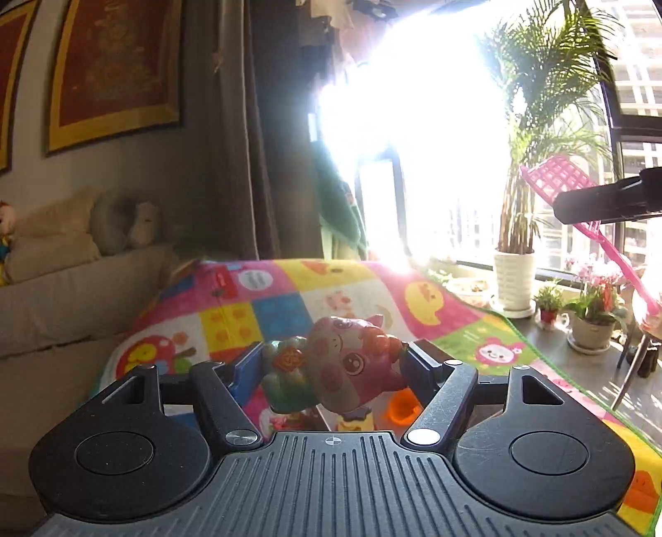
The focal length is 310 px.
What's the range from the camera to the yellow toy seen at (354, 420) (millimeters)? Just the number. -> 334
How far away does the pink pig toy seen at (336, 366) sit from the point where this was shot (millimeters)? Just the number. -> 123
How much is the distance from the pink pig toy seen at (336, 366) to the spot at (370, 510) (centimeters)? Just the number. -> 8.3
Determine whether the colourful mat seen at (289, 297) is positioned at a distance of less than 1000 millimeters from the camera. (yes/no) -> Yes
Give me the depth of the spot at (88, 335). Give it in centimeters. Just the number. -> 87.5
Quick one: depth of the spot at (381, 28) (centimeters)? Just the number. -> 176.7
